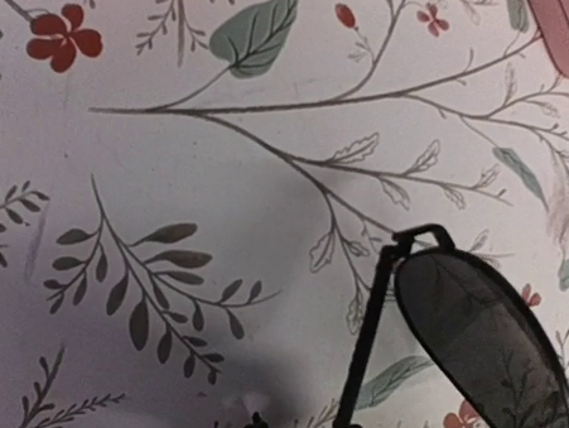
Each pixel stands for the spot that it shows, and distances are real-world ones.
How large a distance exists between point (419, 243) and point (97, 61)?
0.098m

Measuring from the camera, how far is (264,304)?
0.339ft

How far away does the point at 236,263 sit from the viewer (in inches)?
4.00

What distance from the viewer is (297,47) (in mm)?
109

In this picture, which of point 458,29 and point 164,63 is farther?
point 458,29

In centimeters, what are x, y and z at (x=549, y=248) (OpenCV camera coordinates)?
(9.8, 1.2, 13.9)

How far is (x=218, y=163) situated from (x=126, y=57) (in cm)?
3.5

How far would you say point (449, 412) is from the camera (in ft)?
0.397

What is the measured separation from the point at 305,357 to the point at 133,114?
0.074 metres

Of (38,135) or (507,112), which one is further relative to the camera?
(507,112)

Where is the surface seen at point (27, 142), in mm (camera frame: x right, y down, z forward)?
(-60, -17, 87)

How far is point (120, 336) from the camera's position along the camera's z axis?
0.092 m

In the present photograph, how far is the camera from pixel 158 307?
0.095m

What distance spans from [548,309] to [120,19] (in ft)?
0.553

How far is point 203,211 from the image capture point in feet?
0.327

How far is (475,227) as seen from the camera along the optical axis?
12.6 centimetres

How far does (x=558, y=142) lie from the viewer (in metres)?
0.143

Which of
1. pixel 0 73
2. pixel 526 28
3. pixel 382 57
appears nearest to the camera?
pixel 0 73

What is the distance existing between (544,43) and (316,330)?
0.145m

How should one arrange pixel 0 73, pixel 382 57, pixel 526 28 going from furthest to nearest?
pixel 526 28 > pixel 382 57 > pixel 0 73

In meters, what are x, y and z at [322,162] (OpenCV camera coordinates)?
(0.010, -0.013, 0.110)

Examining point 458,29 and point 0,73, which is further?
point 458,29

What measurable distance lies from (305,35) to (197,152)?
44mm
